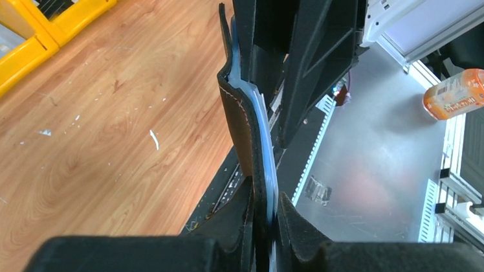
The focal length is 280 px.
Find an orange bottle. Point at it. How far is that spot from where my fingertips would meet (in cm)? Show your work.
Where the fingertips would meet: pixel (266, 193), depth ≈ 14.9 cm
Orange bottle: pixel (466, 92), depth ≈ 71.0 cm
Forward = object depth - fingertip depth = 71.0 - 14.9 = 56.1 cm
Right of the fingertips ≈ 50.9 cm
Down from the fingertips ≈ -18.8 cm
Distance = sqrt(forward^2 + right^2 + down^2) = sqrt(56.1^2 + 50.9^2 + (-18.8)^2) = 78.0 cm
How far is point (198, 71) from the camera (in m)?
0.499
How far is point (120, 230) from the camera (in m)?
0.382
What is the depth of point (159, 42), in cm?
47.8
